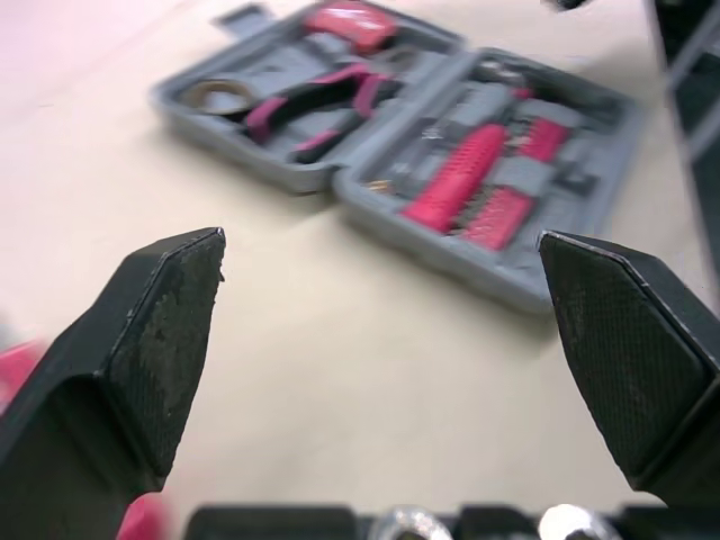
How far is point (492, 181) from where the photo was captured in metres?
0.247

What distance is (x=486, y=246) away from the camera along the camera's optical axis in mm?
213

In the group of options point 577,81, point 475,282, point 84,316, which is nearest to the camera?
point 84,316

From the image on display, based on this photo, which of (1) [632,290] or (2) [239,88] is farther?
(2) [239,88]

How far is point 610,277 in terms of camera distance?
0.073 metres

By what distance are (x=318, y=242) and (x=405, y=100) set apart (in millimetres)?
117

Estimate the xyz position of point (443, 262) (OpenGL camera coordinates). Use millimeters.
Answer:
(40, 3, -216)

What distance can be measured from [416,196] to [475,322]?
79mm

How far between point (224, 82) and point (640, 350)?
0.291 m

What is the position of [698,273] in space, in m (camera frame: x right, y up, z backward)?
(0.178, -0.003, -0.231)

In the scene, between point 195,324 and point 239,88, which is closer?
point 195,324

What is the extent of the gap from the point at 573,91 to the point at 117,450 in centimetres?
32.6

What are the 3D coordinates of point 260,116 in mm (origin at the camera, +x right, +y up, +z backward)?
(-59, 89, -260)

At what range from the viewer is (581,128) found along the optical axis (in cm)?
28.8

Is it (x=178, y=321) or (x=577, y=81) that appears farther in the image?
(x=577, y=81)

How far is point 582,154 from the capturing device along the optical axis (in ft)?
0.910

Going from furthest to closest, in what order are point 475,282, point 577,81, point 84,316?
1. point 577,81
2. point 475,282
3. point 84,316

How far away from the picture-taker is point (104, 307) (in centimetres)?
6.2

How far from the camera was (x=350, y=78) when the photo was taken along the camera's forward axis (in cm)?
29.0

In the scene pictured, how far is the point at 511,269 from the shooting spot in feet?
0.688

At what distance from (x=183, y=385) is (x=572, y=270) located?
2.95 inches

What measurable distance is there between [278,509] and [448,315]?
0.532 ft

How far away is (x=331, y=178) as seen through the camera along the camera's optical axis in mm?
251
